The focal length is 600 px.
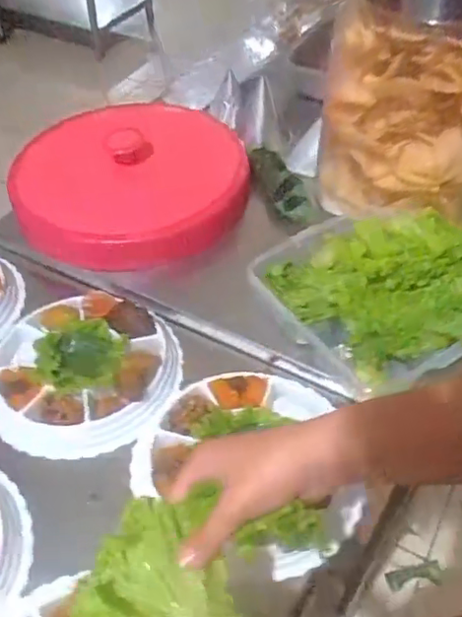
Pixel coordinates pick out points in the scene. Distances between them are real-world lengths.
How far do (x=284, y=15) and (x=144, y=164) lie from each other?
508 millimetres

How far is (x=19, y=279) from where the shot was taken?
81.1cm

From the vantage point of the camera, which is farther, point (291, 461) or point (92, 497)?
point (92, 497)

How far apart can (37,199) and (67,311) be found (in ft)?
0.545

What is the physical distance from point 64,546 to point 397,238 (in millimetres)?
461

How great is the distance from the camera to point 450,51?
658 mm

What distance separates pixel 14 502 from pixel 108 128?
22.04 inches

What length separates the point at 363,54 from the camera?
71.6 cm

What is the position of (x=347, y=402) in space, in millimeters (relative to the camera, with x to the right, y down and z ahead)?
(129, 105, 668)

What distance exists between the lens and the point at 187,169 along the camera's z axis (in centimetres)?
87.0

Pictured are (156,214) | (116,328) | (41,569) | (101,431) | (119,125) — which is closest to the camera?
(41,569)

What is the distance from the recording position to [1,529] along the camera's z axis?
54.4cm

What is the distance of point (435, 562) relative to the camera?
1269 millimetres

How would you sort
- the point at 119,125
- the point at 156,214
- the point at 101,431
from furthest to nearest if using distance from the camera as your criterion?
the point at 119,125, the point at 156,214, the point at 101,431

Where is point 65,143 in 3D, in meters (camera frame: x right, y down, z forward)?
(-0.234, -0.232, 0.844)

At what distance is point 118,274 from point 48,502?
31.7 centimetres

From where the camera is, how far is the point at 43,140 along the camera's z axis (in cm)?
83.0

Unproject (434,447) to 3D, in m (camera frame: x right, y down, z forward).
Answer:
(0.124, 0.085, 0.366)

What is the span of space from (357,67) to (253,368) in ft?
1.229

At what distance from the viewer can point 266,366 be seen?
70.7 cm

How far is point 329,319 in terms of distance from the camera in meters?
0.645

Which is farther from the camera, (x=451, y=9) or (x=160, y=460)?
(x=451, y=9)
